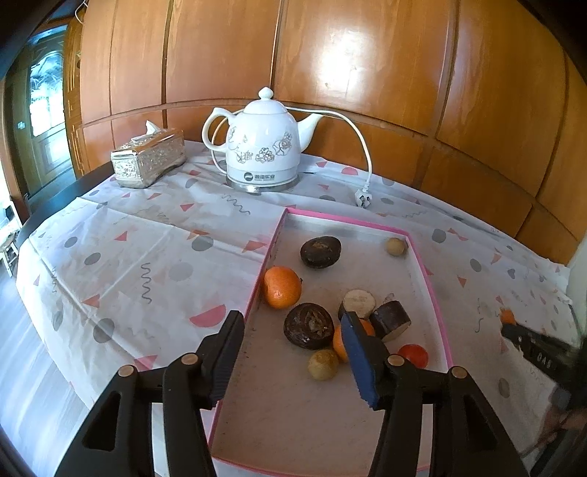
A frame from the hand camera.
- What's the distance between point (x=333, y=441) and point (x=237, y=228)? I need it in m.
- 0.278 meters.
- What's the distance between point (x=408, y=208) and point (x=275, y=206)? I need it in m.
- 0.283 meters.
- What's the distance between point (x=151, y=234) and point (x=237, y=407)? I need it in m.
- 0.268 meters.
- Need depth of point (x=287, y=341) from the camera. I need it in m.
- 0.190 meters.
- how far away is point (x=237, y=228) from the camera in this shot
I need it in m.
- 0.310 meters.
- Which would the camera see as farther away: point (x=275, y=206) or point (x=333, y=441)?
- Point (x=275, y=206).
